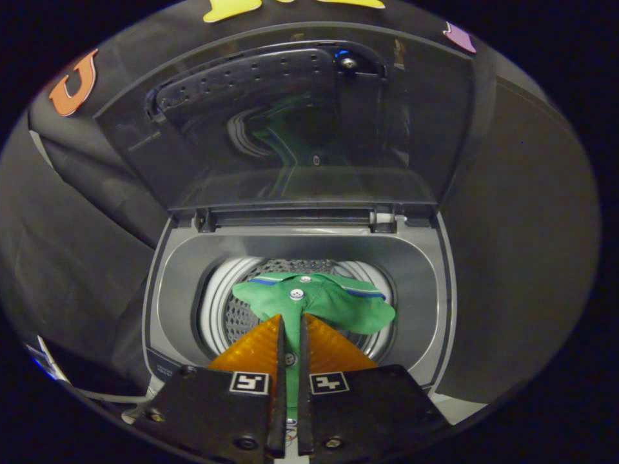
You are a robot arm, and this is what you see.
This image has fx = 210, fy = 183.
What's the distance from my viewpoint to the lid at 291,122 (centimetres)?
Roughly 14.3 cm.
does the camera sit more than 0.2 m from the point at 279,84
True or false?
False
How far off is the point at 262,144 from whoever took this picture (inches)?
The point at 262,144 sits about 6.4 in away.
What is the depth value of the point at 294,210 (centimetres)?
That's 22.7 cm.
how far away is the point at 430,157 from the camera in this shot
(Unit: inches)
Maybe 6.3 in.
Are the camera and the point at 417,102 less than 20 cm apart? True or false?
True
